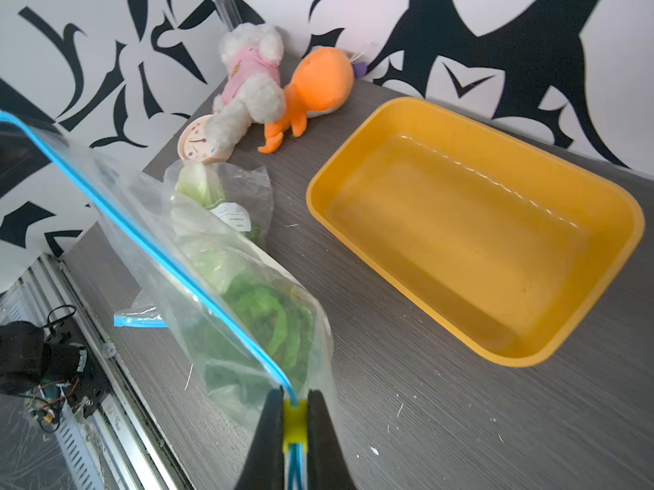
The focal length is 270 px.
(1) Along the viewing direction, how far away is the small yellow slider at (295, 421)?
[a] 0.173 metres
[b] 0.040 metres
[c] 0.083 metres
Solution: c
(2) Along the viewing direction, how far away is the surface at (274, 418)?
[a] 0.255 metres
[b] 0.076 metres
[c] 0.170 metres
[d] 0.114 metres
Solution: b
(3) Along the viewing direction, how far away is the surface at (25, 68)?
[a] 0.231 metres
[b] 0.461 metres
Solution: b
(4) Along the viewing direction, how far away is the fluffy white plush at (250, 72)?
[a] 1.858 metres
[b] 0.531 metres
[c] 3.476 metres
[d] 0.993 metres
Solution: b
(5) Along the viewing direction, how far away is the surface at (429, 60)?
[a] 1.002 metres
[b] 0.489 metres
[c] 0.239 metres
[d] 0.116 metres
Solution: b
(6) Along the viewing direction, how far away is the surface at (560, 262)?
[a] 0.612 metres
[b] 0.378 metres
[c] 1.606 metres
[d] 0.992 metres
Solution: b
